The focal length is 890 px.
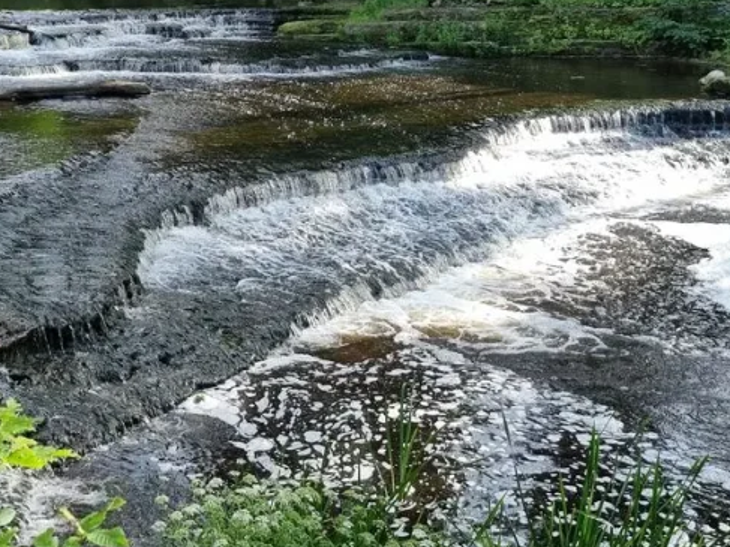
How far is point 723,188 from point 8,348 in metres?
8.39

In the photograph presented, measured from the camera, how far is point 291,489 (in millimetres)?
3622

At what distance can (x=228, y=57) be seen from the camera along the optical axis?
15250 millimetres

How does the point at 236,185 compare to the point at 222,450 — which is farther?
the point at 236,185

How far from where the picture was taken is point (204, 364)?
541cm

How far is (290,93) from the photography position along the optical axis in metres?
12.5

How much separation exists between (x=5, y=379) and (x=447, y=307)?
3.30 metres

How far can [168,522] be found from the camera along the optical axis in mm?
3335

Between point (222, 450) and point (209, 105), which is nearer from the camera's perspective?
point (222, 450)

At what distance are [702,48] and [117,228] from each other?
13346mm

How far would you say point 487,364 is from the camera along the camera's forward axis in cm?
587

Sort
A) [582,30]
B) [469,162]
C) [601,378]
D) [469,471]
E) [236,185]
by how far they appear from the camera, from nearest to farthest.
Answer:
[469,471]
[601,378]
[236,185]
[469,162]
[582,30]

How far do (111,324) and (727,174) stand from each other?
26.9 ft

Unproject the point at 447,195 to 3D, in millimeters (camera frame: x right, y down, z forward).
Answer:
(788, -787, 8981)

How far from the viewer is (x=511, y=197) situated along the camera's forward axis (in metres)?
9.24

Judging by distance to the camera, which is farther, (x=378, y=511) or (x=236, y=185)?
(x=236, y=185)

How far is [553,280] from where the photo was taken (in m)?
7.55

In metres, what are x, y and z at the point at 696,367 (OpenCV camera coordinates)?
(2.07, 0.58, 6.09)

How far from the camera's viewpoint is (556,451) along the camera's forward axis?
4.88m

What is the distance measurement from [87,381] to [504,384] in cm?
249

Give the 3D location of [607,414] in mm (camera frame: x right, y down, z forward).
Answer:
(1348, 785, 5377)

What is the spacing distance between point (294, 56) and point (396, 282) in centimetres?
977

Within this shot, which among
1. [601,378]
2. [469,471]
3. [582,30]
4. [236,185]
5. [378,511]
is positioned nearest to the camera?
[378,511]
